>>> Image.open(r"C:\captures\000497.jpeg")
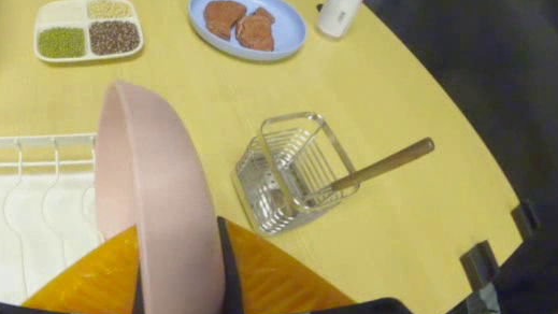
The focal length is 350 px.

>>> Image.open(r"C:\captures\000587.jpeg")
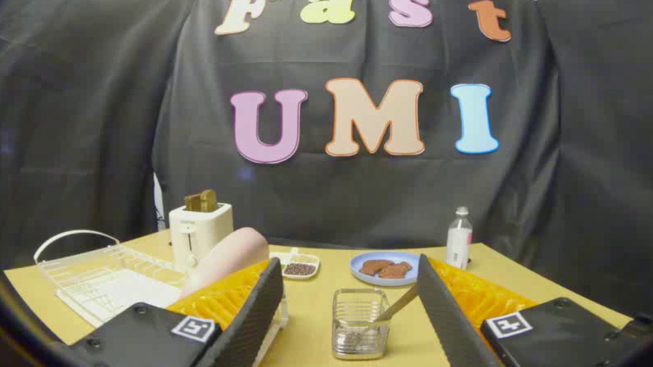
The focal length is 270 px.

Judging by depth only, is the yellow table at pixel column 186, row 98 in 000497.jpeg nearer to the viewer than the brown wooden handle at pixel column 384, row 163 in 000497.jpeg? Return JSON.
{"answer": false}

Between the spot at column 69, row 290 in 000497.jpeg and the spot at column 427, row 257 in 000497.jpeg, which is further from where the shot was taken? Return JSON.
{"answer": "spot at column 427, row 257 in 000497.jpeg"}

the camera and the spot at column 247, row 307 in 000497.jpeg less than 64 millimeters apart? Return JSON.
{"answer": false}

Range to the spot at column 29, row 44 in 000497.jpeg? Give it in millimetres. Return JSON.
{"answer_mm": 382}

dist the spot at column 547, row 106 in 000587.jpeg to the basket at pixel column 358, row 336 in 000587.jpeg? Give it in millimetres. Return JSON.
{"answer_mm": 1262}

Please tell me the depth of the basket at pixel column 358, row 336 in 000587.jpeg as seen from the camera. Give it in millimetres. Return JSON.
{"answer_mm": 287}

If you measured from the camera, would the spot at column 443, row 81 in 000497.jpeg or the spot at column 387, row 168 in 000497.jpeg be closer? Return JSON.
{"answer": "spot at column 387, row 168 in 000497.jpeg"}

